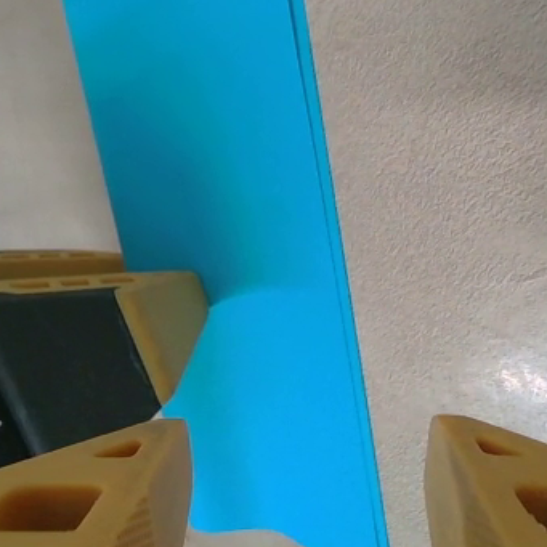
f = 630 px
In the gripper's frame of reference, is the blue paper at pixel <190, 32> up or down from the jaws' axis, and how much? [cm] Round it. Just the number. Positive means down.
-4
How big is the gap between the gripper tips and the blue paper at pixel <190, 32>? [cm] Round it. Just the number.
12
